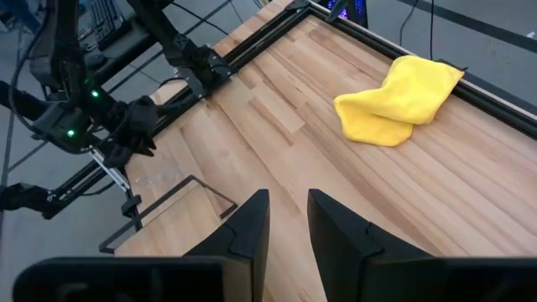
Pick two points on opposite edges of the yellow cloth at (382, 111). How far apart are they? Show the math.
Actual span ≈ 24.8 cm
Opposite edges: (345, 135), (451, 67)
Span in pixels = √((451 − 345)² + (135 − 67)²) = 126 px
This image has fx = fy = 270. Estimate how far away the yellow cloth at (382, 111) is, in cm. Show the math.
Distance = focal length × actual span / span in pixels = 270 × 24.8 / 126 = 53.1 cm
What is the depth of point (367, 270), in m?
0.060
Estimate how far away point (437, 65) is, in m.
0.550
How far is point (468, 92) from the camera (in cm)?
52.7
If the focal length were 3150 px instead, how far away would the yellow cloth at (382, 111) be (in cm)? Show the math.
Distance = focal length × actual span / span in pixels = 3150 × 24.8 / 126 = 620.0 cm
